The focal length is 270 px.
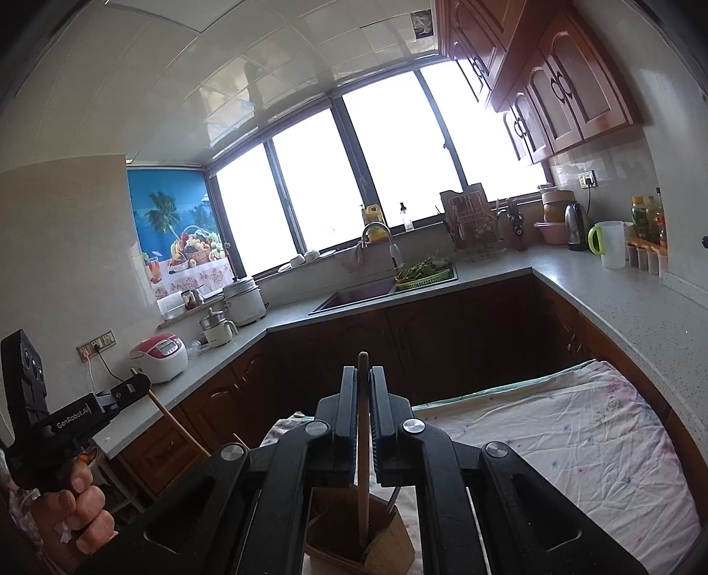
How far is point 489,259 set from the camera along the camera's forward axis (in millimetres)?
1341

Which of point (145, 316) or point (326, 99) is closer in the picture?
point (145, 316)

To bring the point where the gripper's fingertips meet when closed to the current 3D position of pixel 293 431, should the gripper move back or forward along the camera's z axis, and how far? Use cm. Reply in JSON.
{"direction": "back", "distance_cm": 5.3}

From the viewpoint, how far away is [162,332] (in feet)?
4.431

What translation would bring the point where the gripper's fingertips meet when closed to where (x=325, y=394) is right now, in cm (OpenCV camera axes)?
(-20.5, 50.2, 141.9)

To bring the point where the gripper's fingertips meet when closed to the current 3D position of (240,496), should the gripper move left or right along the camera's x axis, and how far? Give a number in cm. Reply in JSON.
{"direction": "left", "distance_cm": 3.3}

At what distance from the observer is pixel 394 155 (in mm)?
1714

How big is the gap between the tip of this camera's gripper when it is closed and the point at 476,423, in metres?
0.410

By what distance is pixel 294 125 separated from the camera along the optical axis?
182.2cm

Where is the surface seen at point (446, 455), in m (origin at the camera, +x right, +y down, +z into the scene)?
(0.024, 0.042, 0.063)

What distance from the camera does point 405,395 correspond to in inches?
55.15

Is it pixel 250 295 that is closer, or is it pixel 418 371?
pixel 418 371

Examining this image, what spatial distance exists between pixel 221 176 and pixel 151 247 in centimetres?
104.1

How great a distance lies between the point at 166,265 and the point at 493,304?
6.758 feet

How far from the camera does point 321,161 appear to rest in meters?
1.877

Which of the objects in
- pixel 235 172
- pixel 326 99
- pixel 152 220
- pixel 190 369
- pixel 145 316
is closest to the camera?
pixel 190 369

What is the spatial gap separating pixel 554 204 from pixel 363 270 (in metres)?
1.261

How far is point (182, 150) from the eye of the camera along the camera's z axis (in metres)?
1.596

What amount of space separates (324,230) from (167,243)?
1.233m

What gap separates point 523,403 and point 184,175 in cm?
263.6

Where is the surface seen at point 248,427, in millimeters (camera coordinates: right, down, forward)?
(-565, 625, 1196)

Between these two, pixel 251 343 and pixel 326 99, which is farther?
pixel 326 99

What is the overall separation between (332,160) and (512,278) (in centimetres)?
153.0

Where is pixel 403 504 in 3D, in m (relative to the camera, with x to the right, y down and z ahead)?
(0.064, 0.297, 0.321)

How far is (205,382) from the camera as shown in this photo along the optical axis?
1.047m

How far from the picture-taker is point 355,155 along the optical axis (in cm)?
177.2

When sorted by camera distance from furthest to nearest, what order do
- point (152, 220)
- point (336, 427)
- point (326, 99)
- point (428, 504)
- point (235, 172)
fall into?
point (235, 172) → point (326, 99) → point (152, 220) → point (336, 427) → point (428, 504)
